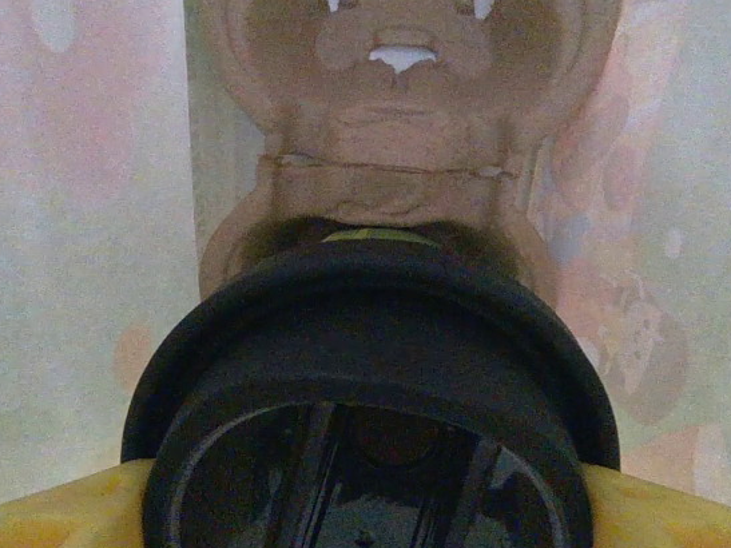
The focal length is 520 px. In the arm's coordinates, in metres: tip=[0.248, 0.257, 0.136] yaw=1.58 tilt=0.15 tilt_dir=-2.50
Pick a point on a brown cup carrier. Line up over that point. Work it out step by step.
Brown cup carrier: pixel (390, 138)
Where the gripper would land: (371, 490)
Gap right in the image ≈ 0.000 m
Gap up in the image ≈ 0.058 m
Image right, in the arm's axes = (cos(yaw), sin(yaw)) = (cos(1.58), sin(1.58)) = (-0.009, 1.000)
Image up, in the arm's axes = (-sin(yaw), cos(yaw)) = (-1.000, -0.009)
Move = gap right · image right + gap up · image up = 0.000 · (-0.009, 1.000) + 0.058 · (-1.000, -0.009) = (-0.058, -0.001) m
Goal = tip + move = (0.248, 0.257) + (-0.058, -0.001) = (0.190, 0.256) m
Length of the move = √((-0.058)² + (-0.001)²) = 0.058 m
Lined up before moving (within 0.02 m)? 0.058 ≥ 0.02, so no
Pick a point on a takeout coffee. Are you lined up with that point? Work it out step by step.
Takeout coffee: pixel (364, 432)
Where the gripper would land: (371, 490)
Gap right in the image ≈ -0.001 m
Gap up in the image ≈ 0.015 m
Image right, in the arm's axes = (cos(yaw), sin(yaw)) = (cos(1.58), sin(1.58)) = (-0.009, 1.000)
Image up, in the arm's axes = (-sin(yaw), cos(yaw)) = (-1.000, -0.009)
Move = gap right · image right + gap up · image up = -0.001 · (-0.009, 1.000) + 0.015 · (-1.000, -0.009) = (-0.015, -0.001) m
Goal = tip + move = (0.248, 0.257) + (-0.015, -0.001) = (0.233, 0.256) m
Length of the move = √((-0.015)² + (-0.001)²) = 0.015 m
Lined up (within 0.02 m)? 0.015 < 0.02, so yes
